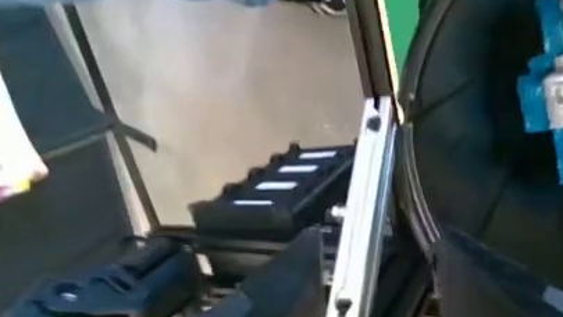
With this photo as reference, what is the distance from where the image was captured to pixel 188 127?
1689 mm

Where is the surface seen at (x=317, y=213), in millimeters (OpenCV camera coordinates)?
(33, 49, 400)

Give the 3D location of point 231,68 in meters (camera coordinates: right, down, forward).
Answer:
(-0.154, -0.287, 1.481)

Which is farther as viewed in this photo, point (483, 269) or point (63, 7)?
point (63, 7)

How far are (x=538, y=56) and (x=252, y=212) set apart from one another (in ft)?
0.875

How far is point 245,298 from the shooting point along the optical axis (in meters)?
0.069

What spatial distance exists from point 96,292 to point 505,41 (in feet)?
1.150

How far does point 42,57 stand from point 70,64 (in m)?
0.101

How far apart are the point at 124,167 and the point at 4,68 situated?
549 millimetres

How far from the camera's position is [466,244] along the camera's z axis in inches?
3.44

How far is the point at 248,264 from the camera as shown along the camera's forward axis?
0.402m

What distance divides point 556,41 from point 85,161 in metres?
1.853

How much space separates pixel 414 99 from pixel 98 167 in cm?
189.7

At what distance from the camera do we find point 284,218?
0.386 m

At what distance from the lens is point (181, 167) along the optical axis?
1.791 m

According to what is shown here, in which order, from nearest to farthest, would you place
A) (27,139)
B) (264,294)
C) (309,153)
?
1. (264,294)
2. (309,153)
3. (27,139)

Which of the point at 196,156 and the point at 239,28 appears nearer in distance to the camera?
the point at 239,28

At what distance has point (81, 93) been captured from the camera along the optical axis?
1837 mm

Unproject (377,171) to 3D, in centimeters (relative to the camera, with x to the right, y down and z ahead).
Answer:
(6.0, 0.8, 27.4)

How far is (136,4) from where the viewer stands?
160.8 cm

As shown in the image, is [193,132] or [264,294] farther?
[193,132]

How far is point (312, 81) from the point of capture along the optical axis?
4.364 ft

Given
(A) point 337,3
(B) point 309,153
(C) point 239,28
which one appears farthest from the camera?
(C) point 239,28
